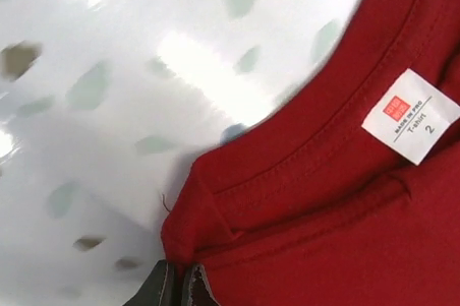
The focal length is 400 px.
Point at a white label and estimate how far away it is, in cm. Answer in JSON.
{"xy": [411, 116], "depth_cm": 14.2}
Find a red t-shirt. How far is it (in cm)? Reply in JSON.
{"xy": [358, 263], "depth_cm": 15.9}
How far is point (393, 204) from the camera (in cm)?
15.0
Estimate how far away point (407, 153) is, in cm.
14.6
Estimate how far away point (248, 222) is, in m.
0.15
